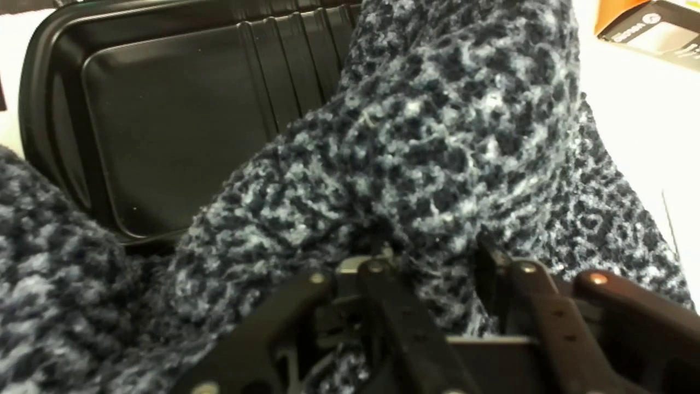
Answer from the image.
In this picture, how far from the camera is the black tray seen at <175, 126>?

Around 25.2 centimetres

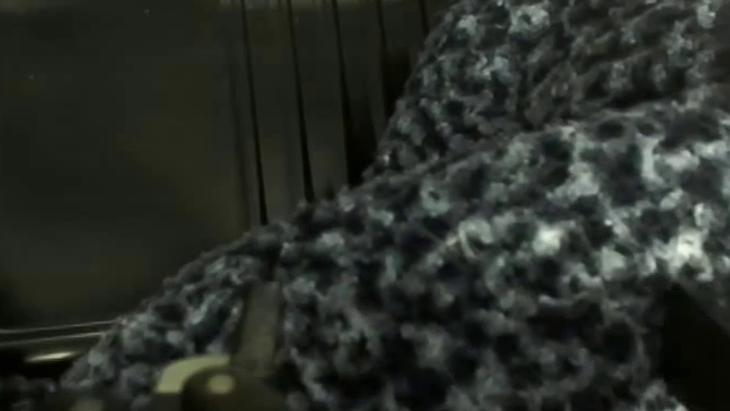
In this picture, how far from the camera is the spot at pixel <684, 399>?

Around 14.7 centimetres

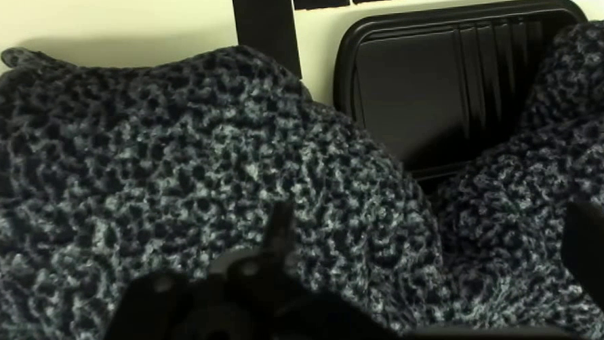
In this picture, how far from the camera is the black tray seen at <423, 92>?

Around 44.5 centimetres

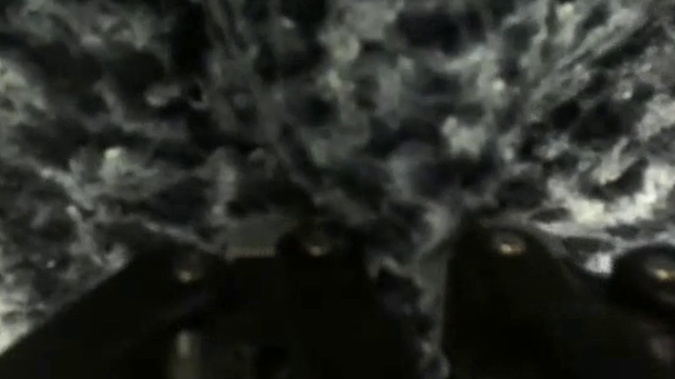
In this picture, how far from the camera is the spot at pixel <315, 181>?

Around 13.3 centimetres

